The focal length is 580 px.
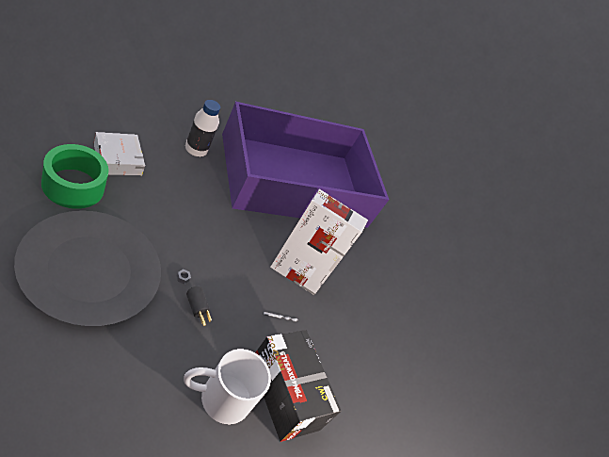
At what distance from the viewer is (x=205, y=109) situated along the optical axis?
1048 mm

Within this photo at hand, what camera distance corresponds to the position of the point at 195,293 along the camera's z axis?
88.0 centimetres

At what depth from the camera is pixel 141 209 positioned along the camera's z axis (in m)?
0.97

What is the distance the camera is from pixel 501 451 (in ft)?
3.16

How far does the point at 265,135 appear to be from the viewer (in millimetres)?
1204

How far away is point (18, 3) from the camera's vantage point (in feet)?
3.90

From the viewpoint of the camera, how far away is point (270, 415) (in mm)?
831

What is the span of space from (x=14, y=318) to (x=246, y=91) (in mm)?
747

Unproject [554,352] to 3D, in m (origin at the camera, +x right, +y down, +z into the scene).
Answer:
(0.502, 0.250, 1.177)

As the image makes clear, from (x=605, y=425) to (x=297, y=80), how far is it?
997 mm

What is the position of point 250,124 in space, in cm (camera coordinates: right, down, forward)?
(-11.0, -21.2, 117.4)

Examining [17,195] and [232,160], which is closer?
[17,195]

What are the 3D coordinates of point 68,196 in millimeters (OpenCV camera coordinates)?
(-373, -51, 896)

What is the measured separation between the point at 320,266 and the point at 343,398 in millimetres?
214

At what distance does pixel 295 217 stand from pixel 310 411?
0.43m

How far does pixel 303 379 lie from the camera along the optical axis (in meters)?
0.81

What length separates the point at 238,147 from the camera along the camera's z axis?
1.07m

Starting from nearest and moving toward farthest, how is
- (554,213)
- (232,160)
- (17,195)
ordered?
(17,195) → (232,160) → (554,213)

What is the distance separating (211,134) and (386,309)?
461 mm

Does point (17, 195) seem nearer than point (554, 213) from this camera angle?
Yes

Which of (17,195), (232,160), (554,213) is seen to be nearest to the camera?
(17,195)

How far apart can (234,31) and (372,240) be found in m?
0.68
